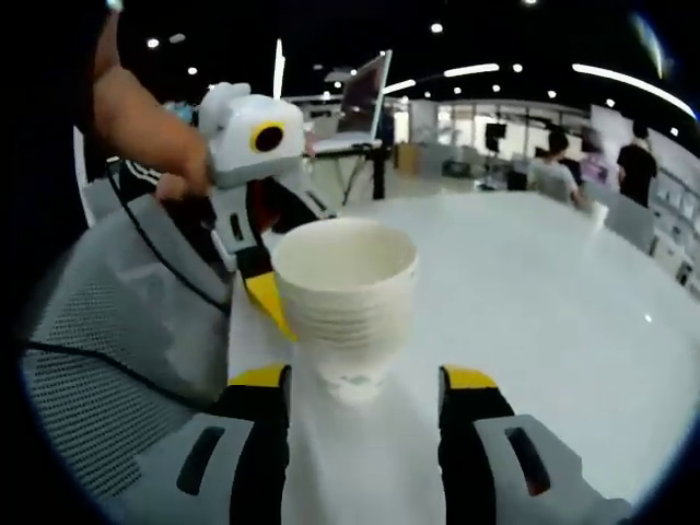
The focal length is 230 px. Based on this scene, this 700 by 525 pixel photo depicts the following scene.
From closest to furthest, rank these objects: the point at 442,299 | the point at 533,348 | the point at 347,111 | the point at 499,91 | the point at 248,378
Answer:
the point at 248,378 → the point at 533,348 → the point at 442,299 → the point at 347,111 → the point at 499,91

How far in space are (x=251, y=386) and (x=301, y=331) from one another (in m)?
0.04

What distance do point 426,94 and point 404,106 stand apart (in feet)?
2.20

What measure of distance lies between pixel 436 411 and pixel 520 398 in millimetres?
75

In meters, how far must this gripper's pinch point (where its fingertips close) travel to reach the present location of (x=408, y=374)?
0.06

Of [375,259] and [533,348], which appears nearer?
[375,259]

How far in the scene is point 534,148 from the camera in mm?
3326

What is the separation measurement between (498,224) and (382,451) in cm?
49.7

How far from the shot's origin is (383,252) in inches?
5.05

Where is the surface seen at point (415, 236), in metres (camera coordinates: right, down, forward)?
(0.093, -0.050, 0.392)

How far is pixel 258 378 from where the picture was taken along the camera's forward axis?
0.278ft

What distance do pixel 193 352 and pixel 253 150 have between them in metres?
0.19

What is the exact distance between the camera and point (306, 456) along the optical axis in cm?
11.2

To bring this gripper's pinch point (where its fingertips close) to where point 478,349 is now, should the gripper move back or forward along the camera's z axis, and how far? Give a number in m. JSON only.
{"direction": "forward", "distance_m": 0.058}

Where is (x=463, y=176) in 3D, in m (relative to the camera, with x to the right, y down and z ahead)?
(2.227, -1.954, 4.462)

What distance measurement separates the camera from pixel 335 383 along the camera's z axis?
13.2 centimetres

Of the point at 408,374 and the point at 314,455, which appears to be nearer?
the point at 314,455

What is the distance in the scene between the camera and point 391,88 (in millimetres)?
4394

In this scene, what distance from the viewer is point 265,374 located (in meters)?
0.09

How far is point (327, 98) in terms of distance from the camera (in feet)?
15.12

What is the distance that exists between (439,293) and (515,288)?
11.6cm

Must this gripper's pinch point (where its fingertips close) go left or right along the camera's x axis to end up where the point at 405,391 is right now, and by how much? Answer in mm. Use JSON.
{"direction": "right", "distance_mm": 22}

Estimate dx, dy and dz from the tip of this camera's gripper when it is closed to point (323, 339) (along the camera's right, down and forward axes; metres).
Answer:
(-0.028, -0.023, -0.029)

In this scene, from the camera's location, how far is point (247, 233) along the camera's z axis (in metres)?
0.15

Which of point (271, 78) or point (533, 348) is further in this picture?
point (271, 78)

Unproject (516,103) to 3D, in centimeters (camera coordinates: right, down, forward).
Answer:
(344.9, -361.2, 329.8)

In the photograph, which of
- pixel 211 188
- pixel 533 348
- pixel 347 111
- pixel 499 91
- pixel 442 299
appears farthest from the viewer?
pixel 499 91
